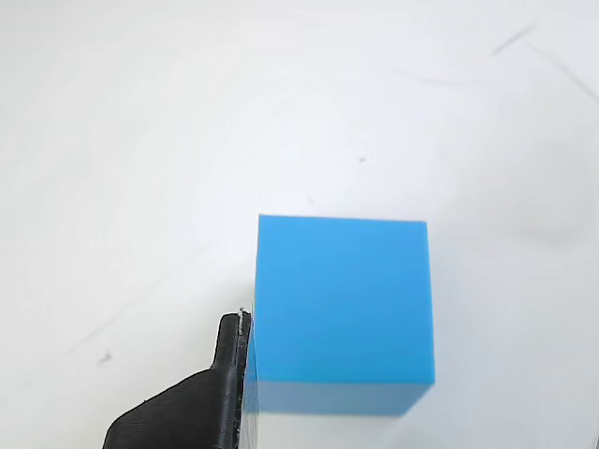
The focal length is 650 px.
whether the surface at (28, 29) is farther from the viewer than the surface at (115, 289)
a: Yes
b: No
a
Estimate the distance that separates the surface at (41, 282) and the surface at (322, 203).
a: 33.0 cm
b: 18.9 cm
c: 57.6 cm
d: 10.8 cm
d
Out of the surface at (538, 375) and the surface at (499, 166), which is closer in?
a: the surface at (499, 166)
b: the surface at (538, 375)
b
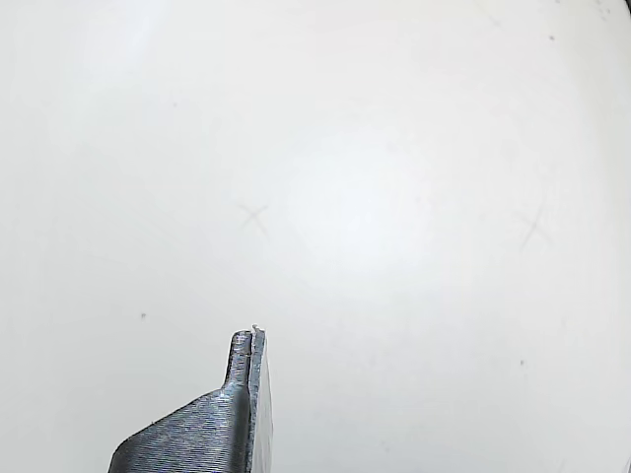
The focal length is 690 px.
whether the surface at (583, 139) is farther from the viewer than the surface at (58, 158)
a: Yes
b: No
a
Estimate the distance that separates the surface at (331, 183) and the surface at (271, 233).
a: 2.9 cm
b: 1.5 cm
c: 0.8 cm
a
